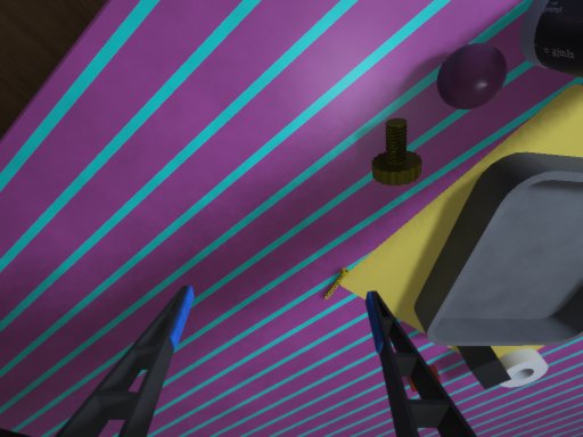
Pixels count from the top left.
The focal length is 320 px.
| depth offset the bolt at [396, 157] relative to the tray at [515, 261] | -11 cm |
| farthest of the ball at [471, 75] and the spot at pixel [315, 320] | the spot at pixel [315, 320] |
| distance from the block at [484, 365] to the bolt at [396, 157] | 34 cm |
